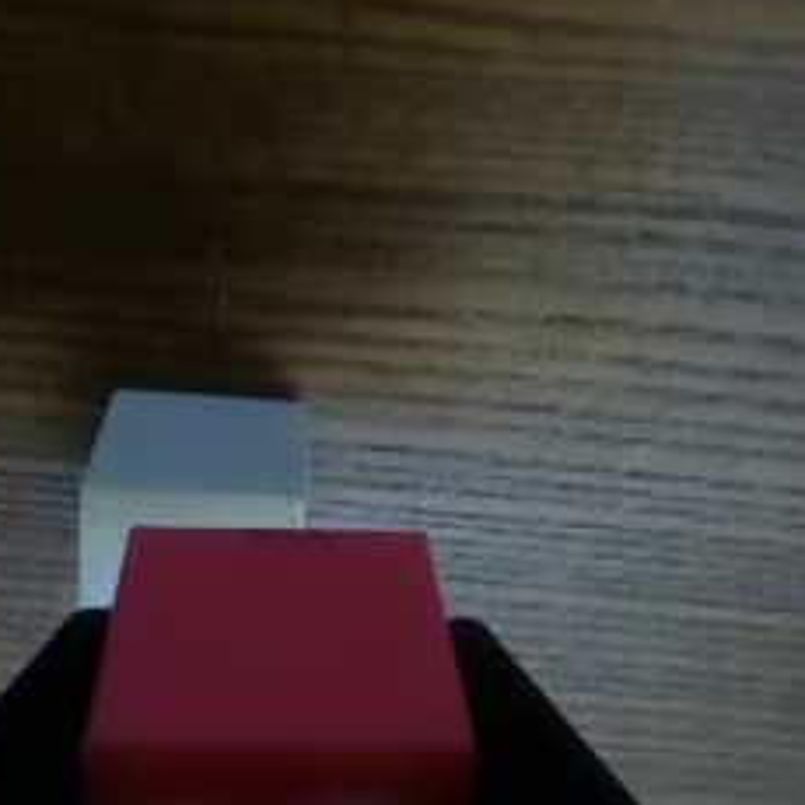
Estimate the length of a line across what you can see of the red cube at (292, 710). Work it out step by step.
Actual size ≈ 2.6 cm
Edges: (92, 710), (463, 710)
Size in the image = 463 − 92 = 371 px
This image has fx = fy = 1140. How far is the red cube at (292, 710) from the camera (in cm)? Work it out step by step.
Distance from the camera = focal length × actual size / size in the image = 1140 × 2.6 / 371 = 8.0 cm
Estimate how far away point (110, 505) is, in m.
0.129
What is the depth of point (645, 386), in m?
0.152
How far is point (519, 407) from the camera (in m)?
0.153
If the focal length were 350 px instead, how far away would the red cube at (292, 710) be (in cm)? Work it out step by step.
Distance from the camera = focal length × actual size / size in the image = 350 × 2.6 / 371 = 2.5 cm
